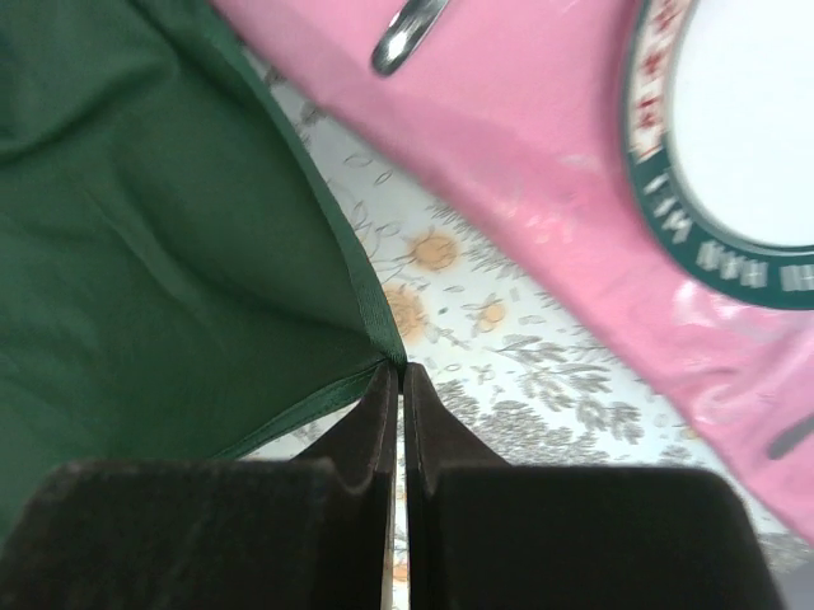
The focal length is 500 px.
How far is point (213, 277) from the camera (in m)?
0.205
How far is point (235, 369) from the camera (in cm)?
21.8
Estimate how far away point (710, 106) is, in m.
0.212
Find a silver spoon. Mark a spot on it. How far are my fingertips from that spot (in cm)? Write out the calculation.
Where the fingertips would meet: at (402, 375), depth ≈ 14.9 cm
Silver spoon: at (408, 28), depth ≈ 20.0 cm
Forward = object depth - fingertip depth = 20.0 - 14.9 = 5.1 cm
Right of the fingertips ≈ 0.2 cm
Down from the fingertips ≈ -13.3 cm
Distance = √(forward² + right² + down²) = √(5.1² + 0.2² + (-13.3)²) = 14.2 cm
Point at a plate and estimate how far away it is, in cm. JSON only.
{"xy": [719, 83], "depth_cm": 20.9}
